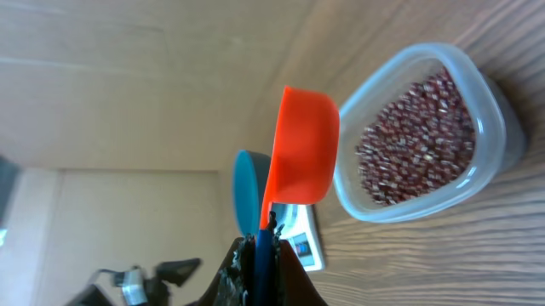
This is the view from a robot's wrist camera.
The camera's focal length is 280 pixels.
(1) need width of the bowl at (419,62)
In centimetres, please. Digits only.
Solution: 16.0
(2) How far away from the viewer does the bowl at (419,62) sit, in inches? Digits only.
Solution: 8.3
